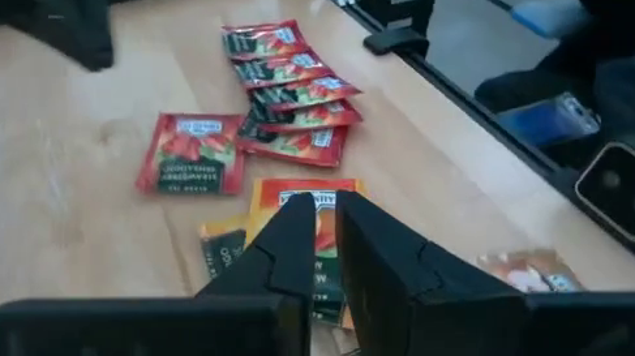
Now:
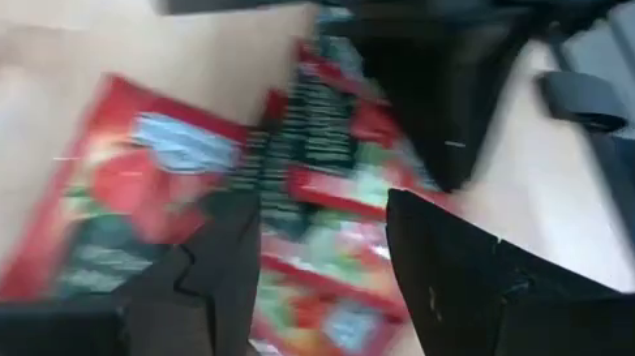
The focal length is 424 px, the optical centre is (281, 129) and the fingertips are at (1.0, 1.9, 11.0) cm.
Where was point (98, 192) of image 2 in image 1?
[165, 151]
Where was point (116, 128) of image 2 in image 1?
[167, 131]
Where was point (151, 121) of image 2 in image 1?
[184, 123]
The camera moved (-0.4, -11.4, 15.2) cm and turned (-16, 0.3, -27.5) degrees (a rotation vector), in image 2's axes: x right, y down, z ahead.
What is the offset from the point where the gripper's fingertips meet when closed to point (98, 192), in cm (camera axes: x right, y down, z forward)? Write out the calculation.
Match in image 1: (165, 151)
Lens distortion: small
Corrected for the turn = (165, 151) rotated by (16, -0.3, 27.5) degrees = (190, -25)
Disparity in y = -25 - 192 = -217 px
Pixels from centre = -25 - 129 = -154 px
Depth = (focal length * move down - pixels from centre * move ahead) / disparity = (424 * (-11.4) - (-154) * 15.2) / (-217) = (-4833.6 - (-2340.8)) / (-217) = -2492.8 / (-217) = 11.5 cm
Right of the camera = (x - centre x) * depth / focal length = (98 - 281) * 11.5 / 424 = -5.0 cm
Down from the camera = (y - centre y) * depth / focal length = (192 - 129) * 11.5 / 424 = 1.7 cm
Offset = (right, down, depth) - fingertips = (-5.0, 1.7, 11.5) - (1.0, 1.9, 11.0) = (-6.0, -0.2, 0.5) cm
Would closing now pinch that exact spot? no
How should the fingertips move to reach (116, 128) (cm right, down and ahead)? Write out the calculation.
Match in image 1: (167, 131)
Lens distortion: small
Corrected for the turn = (167, 131) rotated by (16, -0.3, 27.5) degrees = (200, -44)
Disparity in y = -44 - 128 = -172 px
Pixels from centre = -44 - 129 = -173 px
Depth = (focal length * move down - pixels from centre * move ahead) / disparity = (424 * (-11.4) - (-173) * 15.2) / (-172) = (-4833.6 - (-2629.6)) / (-172) = -2204 / (-172) = 12.8 cm
Right of the camera = (x - centre x) * depth / focal length = (116 - 281) * 12.8 / 424 = -5.0 cm
Down from the camera = (y - centre y) * depth / focal length = (128 - 129) * 12.8 / 424 = 0.0 cm
Offset = (right, down, depth) - fingertips = (-5.0, 0.0, 12.8) - (1.0, 1.9, 11.0) = (-6.0, -1.9, 1.8) cm
Would closing now pinch that exact spot? no
